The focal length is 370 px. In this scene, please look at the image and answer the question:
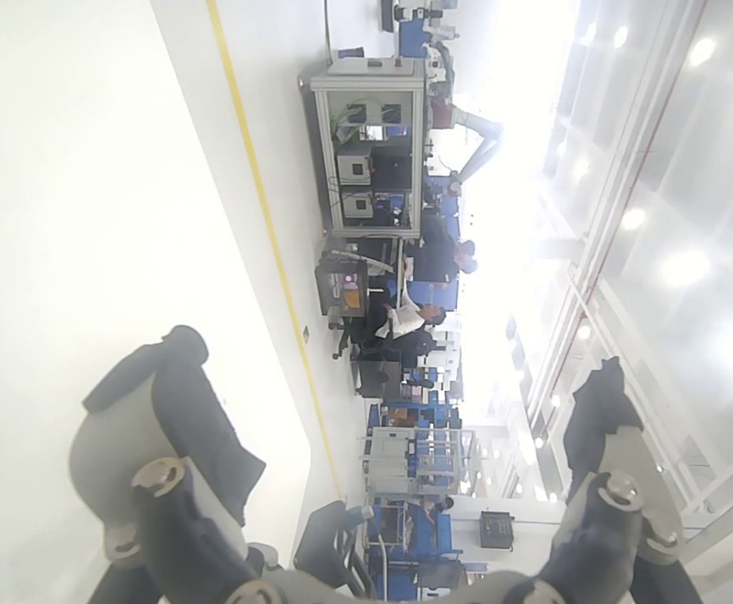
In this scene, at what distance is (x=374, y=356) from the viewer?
4740mm

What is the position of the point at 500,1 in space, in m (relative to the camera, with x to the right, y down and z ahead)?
(2.115, -4.489, 6.325)

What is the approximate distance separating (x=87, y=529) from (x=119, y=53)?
41.3cm

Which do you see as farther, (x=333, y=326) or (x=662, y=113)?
(x=662, y=113)

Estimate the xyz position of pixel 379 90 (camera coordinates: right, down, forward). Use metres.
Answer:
(0.132, -1.542, 3.121)

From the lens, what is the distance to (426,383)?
5.663 m

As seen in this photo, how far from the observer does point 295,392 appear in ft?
9.506

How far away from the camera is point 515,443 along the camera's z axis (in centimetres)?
728.4

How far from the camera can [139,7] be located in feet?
1.397

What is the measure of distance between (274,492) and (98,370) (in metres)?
0.489

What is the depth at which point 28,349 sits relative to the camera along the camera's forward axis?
0.940ft

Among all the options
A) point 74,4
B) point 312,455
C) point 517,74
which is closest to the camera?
point 74,4

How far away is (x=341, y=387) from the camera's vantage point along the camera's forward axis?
4.408 metres

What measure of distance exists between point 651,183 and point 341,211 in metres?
4.959

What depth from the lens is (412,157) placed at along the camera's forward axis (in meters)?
3.444

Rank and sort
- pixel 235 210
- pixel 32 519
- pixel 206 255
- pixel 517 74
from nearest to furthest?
pixel 32 519 → pixel 206 255 → pixel 235 210 → pixel 517 74

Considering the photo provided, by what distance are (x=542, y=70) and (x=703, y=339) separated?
5.060m

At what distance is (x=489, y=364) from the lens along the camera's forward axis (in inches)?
287.90

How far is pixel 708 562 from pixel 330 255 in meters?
5.741

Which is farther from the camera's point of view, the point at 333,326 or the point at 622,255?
the point at 622,255

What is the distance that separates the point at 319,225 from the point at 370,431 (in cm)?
421.3

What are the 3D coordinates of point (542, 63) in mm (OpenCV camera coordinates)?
(2985, -3871, 6667)
